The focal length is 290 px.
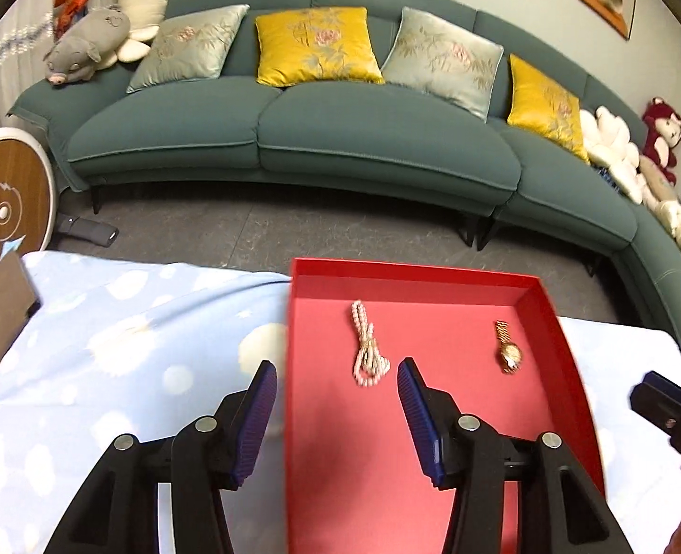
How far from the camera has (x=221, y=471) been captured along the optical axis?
2.34 inches

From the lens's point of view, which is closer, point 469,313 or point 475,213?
point 469,313

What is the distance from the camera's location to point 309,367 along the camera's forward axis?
0.208 meters

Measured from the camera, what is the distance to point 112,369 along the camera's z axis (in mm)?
177

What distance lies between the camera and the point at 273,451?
16.6cm

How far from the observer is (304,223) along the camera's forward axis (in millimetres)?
912

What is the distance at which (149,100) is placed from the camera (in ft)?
2.099

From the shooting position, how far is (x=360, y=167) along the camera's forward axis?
66.4 cm

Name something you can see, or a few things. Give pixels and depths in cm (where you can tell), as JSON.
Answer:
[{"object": "blue cloth", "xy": [101, 356], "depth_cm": 17.9}, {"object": "green sofa", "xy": [337, 134], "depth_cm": 62.6}, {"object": "gold watch", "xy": [507, 349], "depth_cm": 22.9}, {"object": "red tray", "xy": [539, 407], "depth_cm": 20.4}, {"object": "pearl necklace", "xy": [367, 351]}]

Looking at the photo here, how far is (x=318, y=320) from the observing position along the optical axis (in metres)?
0.235

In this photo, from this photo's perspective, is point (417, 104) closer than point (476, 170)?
No

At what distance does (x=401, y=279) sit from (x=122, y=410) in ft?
0.816

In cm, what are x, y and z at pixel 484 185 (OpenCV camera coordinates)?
(37.6, -24.5, 67.6)

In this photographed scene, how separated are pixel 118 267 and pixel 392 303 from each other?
28.1cm

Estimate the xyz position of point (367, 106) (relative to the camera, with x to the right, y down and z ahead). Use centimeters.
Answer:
(7.3, -45.5, 68.3)

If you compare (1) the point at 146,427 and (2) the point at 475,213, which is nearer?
(1) the point at 146,427

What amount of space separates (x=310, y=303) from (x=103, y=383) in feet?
0.639

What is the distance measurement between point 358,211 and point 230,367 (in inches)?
33.31
